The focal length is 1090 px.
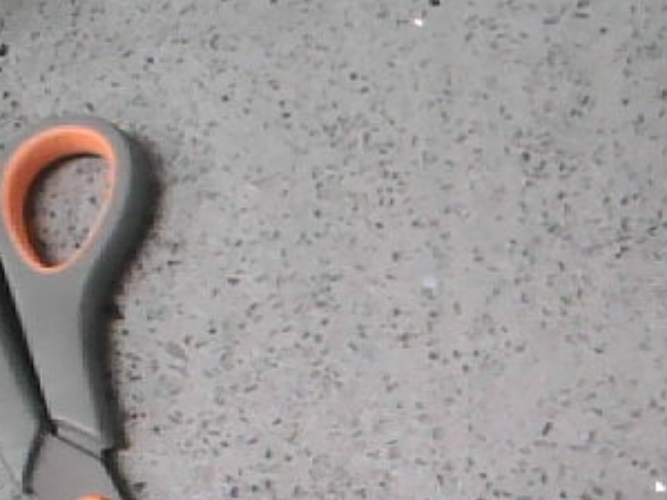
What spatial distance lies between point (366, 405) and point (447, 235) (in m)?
0.048

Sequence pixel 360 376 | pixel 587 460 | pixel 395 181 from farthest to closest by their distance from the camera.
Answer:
pixel 395 181 → pixel 360 376 → pixel 587 460

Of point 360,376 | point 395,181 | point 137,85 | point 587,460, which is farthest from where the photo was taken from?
point 137,85

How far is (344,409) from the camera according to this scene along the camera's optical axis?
24.4 cm

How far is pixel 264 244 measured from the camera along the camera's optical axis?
27.2cm

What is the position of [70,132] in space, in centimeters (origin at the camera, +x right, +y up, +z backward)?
(-6.7, 3.0, -28.7)

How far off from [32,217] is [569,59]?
14.6 centimetres

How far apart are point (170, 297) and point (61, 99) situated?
0.251ft

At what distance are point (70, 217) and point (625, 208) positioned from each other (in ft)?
0.460

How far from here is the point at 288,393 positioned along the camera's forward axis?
249 millimetres

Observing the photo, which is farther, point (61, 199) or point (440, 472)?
point (61, 199)

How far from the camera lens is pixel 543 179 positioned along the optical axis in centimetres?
26.7

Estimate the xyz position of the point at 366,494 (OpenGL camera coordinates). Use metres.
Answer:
(0.007, -0.053, -0.233)

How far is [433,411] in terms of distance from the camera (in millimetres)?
240

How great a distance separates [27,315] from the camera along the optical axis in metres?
0.261

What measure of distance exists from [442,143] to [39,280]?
105 millimetres

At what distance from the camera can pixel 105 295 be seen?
27.3 cm

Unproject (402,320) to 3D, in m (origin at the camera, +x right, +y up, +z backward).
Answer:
(0.016, -0.016, -0.254)

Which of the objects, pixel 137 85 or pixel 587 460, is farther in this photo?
pixel 137 85

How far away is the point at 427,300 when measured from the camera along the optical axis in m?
0.255

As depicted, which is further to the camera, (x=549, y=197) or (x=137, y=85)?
(x=137, y=85)

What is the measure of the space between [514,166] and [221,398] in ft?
0.301

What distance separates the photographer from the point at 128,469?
0.809ft
